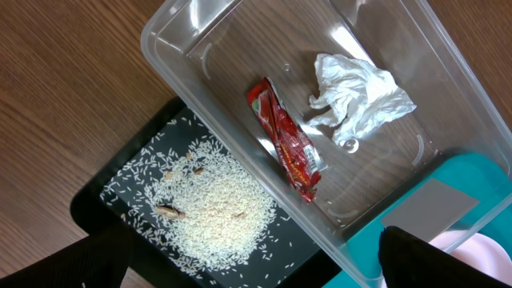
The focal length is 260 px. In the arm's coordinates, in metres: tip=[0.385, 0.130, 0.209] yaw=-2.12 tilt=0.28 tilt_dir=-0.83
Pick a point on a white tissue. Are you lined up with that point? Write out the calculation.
White tissue: pixel (366, 100)
Spot straight below the gripper: (244, 159)
Offset right in the picture: about 0.117 m
Offset up in the picture: about 0.049 m
Picture right, in the arm's axes = (cos(yaw), sin(yaw)) = (cos(-2.12), sin(-2.12)) = (-0.522, -0.853)
Picture up, in the arm's axes = (-sin(yaw), cos(yaw)) = (0.853, -0.522)
Move = offset right * picture right + offset up * picture up = 0.117 * (-0.522, -0.853) + 0.049 * (0.853, -0.522) = (-0.019, -0.125) m
New position = tip + move = (0.385, 0.130) + (-0.019, -0.125) = (0.366, 0.005) m
Distance to move = sqrt((-0.019)^2 + (-0.125)^2) = 0.126 m
Lined up (within 0.02 m)? 0.126 >= 0.02, so no
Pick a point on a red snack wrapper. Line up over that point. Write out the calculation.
Red snack wrapper: pixel (301, 161)
Spot straight below the gripper: (244, 159)
Offset right in the picture: about 0.063 m
Offset up in the picture: about -0.018 m
Picture right, in the arm's axes = (cos(yaw), sin(yaw)) = (cos(-2.12), sin(-2.12)) = (-0.522, -0.853)
Picture up, in the arm's axes = (-sin(yaw), cos(yaw)) = (0.853, -0.522)
Move = offset right * picture right + offset up * picture up = 0.063 * (-0.522, -0.853) + (-0.018) * (0.853, -0.522) = (-0.048, -0.044) m
New position = tip + move = (0.385, 0.130) + (-0.048, -0.044) = (0.337, 0.086) m
Distance to move = sqrt((-0.048)^2 + (-0.044)^2) = 0.065 m
Lined up already (within 0.02 m)? 0.065 >= 0.02, so no
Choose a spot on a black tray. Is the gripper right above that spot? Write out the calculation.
Black tray: pixel (94, 217)
Spot straight below the gripper: (244, 159)
Offset right in the picture: about -0.169 m
Offset up in the picture: about -0.086 m
Picture right, in the arm's axes = (cos(yaw), sin(yaw)) = (cos(-2.12), sin(-2.12)) = (-0.522, -0.853)
Picture up, in the arm's axes = (-sin(yaw), cos(yaw)) = (0.853, -0.522)
Move = offset right * picture right + offset up * picture up = -0.169 * (-0.522, -0.853) + (-0.086) * (0.853, -0.522) = (0.015, 0.189) m
New position = tip + move = (0.385, 0.130) + (0.015, 0.189) = (0.400, 0.319) m
Distance to move = sqrt(0.015^2 + 0.189^2) = 0.190 m
Lined up (within 0.02 m)? 0.190 >= 0.02, so no
